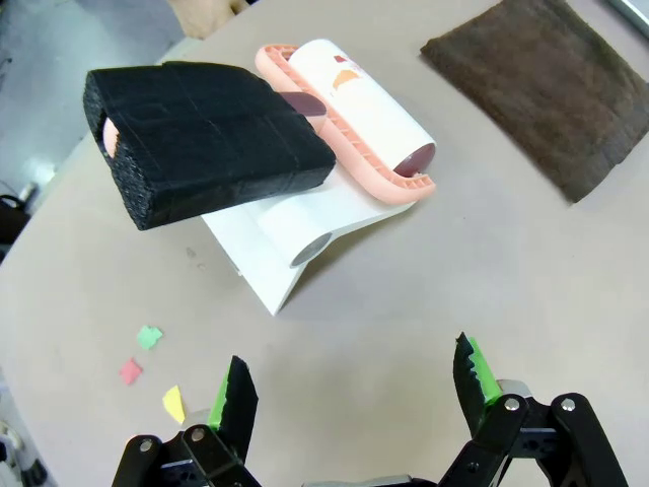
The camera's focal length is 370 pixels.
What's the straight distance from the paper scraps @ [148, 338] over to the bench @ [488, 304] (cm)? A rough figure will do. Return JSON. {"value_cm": 25}
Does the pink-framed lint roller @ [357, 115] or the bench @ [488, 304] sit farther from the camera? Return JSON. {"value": "bench"}
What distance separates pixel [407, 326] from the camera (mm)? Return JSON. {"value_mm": 230}
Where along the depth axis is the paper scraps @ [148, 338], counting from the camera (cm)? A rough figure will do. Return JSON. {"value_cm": 25}
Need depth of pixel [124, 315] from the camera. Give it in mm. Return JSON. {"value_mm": 260}
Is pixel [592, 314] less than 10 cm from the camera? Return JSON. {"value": false}
